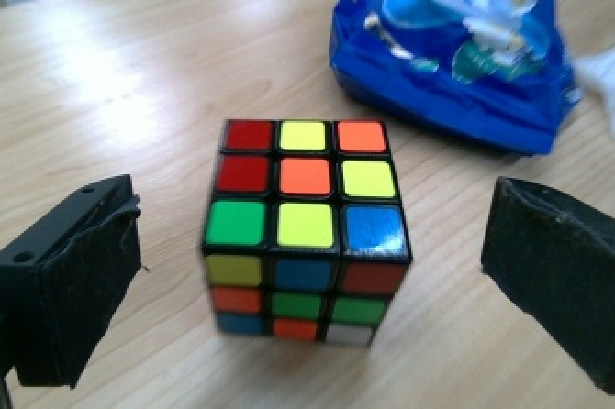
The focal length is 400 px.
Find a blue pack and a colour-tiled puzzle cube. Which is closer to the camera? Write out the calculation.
Blue pack: pixel (448, 54), depth: about 21.8 cm
Colour-tiled puzzle cube: pixel (305, 244), depth: about 10.1 cm
Depths: 10.1 < 21.8
Answer: colour-tiled puzzle cube
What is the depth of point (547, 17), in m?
0.246
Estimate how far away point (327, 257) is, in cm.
10.0
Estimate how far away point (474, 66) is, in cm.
20.9
